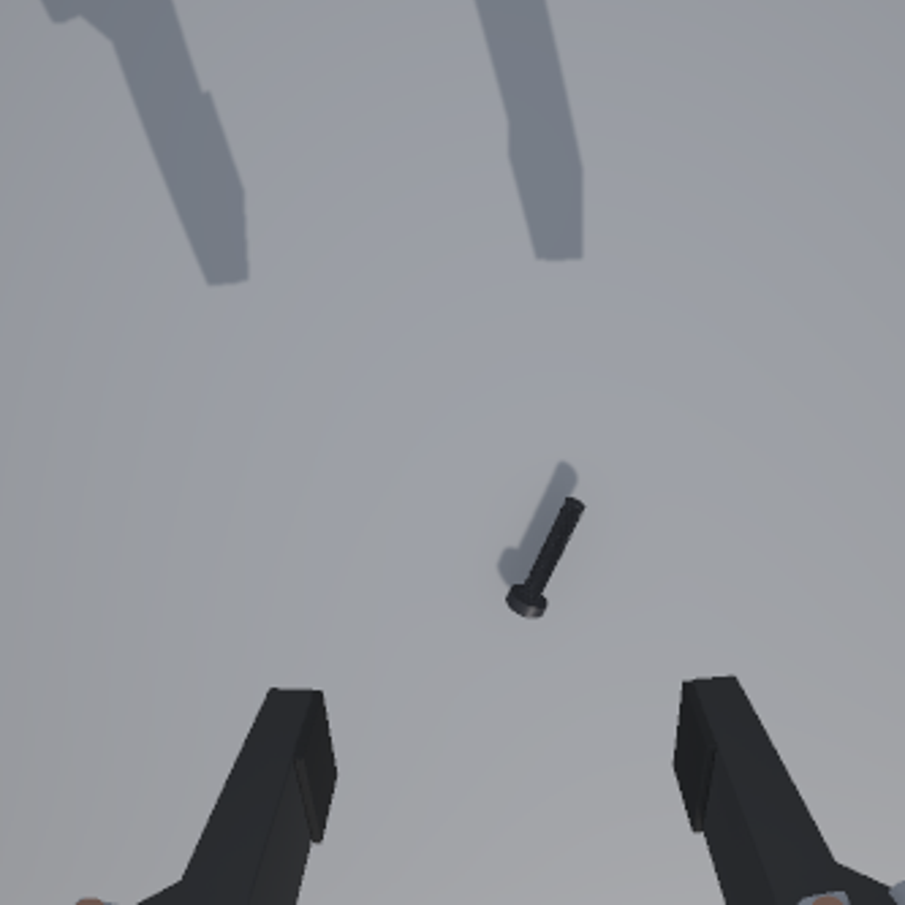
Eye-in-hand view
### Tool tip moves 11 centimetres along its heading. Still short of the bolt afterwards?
no

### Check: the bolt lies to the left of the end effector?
no

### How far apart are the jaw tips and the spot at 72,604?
15.4 centimetres

